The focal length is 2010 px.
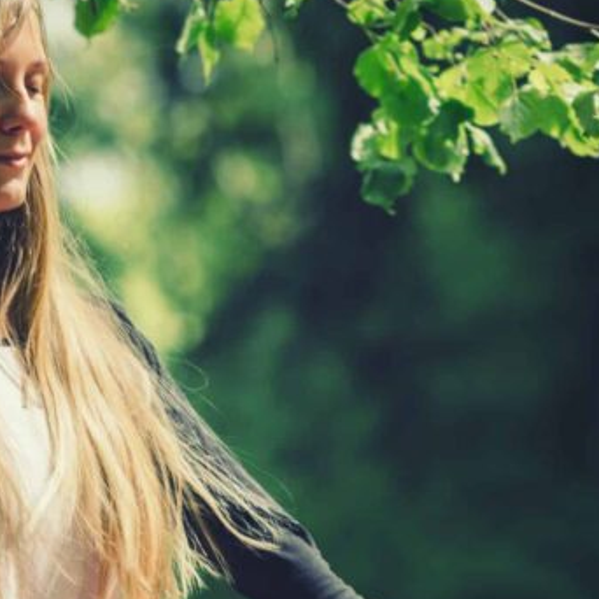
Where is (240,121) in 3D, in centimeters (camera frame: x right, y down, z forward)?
(-66, -198, 2252)

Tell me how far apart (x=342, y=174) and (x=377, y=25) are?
14291mm

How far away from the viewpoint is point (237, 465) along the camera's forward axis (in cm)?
329

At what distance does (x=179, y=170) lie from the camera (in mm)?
23123

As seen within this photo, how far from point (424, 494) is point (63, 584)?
14964 millimetres

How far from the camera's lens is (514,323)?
17.1 metres

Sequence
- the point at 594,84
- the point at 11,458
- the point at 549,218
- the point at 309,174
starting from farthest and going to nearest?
the point at 309,174, the point at 549,218, the point at 594,84, the point at 11,458

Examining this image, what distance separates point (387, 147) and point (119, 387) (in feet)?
2.82

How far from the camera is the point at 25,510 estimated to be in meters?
2.84

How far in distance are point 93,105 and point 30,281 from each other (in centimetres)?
1835

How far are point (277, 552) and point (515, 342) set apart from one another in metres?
14.1

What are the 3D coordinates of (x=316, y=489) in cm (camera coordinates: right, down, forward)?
(16, 178, 1879)

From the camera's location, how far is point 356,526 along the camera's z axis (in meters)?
17.8

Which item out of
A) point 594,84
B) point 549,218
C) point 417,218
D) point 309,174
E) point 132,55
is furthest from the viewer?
point 132,55

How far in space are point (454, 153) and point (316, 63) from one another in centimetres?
1130

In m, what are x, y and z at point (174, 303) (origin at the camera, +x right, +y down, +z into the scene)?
(-1.94, 0.07, 31.12)

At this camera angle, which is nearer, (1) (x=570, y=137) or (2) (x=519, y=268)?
(1) (x=570, y=137)

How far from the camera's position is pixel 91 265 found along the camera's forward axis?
336 centimetres

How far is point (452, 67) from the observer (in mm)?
3754

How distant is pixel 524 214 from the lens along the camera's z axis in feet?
51.2

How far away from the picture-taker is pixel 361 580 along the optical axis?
57.0 ft

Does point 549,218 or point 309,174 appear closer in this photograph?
point 549,218

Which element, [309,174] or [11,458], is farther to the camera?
[309,174]
